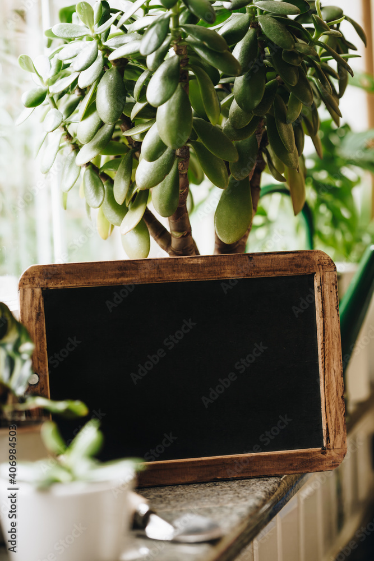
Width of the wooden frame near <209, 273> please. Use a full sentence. From the image, the width of the wooden frame near <209, 273> is estimated at 294 mm.
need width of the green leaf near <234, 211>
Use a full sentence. The span of the green leaf near <234, 211> from edge to edge is 31 mm.
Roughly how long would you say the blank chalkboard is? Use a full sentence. Measured end to end, the blank chalkboard is approximately 283 mm.
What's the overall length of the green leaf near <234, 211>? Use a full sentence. Along its longest axis, the green leaf near <234, 211> measures 60 mm.
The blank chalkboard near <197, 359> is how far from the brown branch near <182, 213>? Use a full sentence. The estimated distance from the blank chalkboard near <197, 359> to the brown branch near <182, 213> is 131 mm.
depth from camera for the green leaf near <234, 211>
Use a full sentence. The green leaf near <234, 211> is at a depth of 599 mm.
